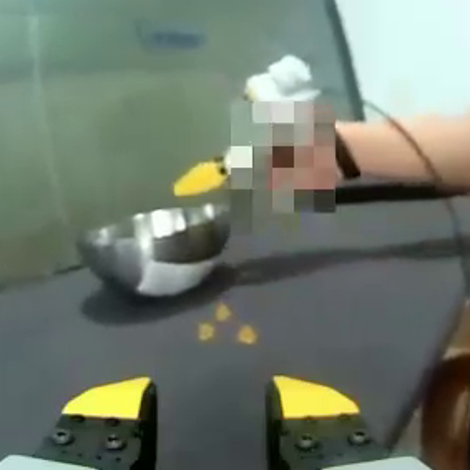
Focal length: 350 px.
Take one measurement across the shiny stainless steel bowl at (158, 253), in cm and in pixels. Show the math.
Physical span ≈ 16.3 cm
Edge pixels: (85, 262), (225, 245)
Span in the image = √((225 - 85)² + (262 - 245)²) = 141 px
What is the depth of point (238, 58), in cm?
106.9
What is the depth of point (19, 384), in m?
0.25
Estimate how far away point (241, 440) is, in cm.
16.7
